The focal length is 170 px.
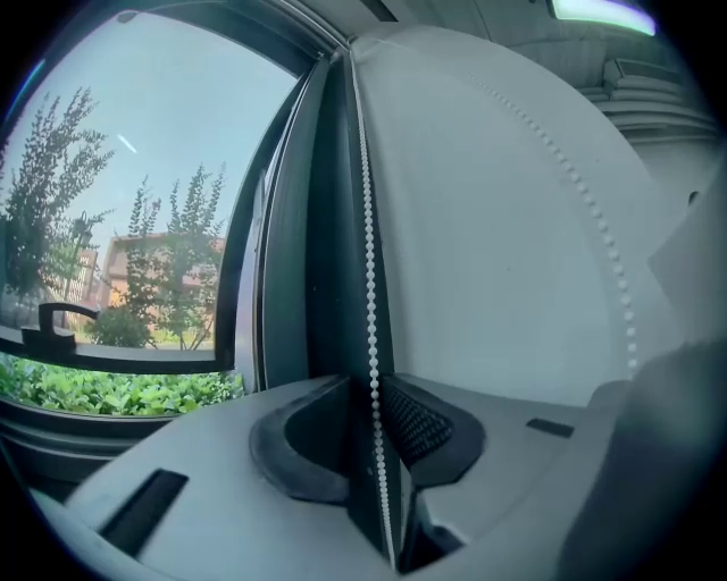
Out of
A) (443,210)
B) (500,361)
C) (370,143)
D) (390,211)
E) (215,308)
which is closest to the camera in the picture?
(500,361)

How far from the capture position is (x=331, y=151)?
143mm

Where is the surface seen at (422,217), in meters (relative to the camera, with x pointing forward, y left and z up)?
(0.131, -0.048, 0.059)

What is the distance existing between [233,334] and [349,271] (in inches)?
10.89

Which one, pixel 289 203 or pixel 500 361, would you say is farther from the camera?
pixel 289 203

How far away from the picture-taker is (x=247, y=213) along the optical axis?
0.249 metres

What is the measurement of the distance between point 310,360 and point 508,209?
17.8 centimetres

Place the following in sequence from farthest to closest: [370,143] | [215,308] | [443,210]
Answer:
1. [215,308]
2. [370,143]
3. [443,210]

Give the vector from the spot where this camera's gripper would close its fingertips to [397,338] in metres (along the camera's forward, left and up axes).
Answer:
(0.024, -0.019, 0.013)

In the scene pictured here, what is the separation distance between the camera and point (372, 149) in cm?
17.5

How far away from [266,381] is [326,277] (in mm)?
86

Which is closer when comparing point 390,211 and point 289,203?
point 289,203

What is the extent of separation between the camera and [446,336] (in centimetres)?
11.1

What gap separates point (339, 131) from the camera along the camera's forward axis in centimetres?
14.4

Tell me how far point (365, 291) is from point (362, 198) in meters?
0.079

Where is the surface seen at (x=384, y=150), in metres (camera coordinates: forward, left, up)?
(0.163, -0.024, 0.159)

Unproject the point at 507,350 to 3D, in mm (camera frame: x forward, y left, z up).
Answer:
(85, -90, -39)

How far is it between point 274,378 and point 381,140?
0.869 ft

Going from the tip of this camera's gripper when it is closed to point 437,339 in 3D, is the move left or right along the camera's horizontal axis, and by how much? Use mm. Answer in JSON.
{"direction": "right", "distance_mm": 46}

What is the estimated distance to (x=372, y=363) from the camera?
4.35 inches

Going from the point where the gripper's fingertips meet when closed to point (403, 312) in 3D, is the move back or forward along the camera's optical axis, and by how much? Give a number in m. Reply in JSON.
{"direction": "forward", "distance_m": 0.023}

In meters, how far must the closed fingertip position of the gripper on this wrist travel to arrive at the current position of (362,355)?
0.011

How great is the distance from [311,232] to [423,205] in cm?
9.6

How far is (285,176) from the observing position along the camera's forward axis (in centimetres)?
12.2

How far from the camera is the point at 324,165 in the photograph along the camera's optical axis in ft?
0.466

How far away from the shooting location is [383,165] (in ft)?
0.530

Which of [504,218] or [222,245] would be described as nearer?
[504,218]
